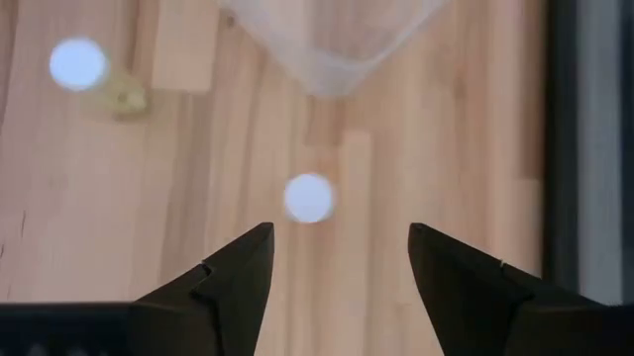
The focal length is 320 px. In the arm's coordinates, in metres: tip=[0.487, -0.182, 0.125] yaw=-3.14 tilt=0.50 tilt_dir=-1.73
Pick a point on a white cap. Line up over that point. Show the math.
White cap: pixel (80, 64)
Going straight down, the gripper lands at: (315, 227)
Error right in the image ≈ -0.127 m
Error up in the image ≈ 0.083 m
Image right, in the arm's axes = (cos(yaw), sin(yaw)) = (cos(-3.14), sin(-3.14)) = (-1.000, -0.002)
Image up, in the arm's axes = (-sin(yaw), cos(yaw)) = (0.002, -1.000)
Move = error right * image right + error up * image up = -0.127 * (-1.000, -0.002) + 0.083 * (0.002, -1.000) = (0.127, -0.083) m
New position = tip + move = (0.487, -0.182) + (0.127, -0.083) = (0.614, -0.265) m
Distance to move = sqrt(0.127^2 + (-0.083)^2) = 0.152 m
Lined up before moving (within 0.02 m)? 0.152 >= 0.02, so no
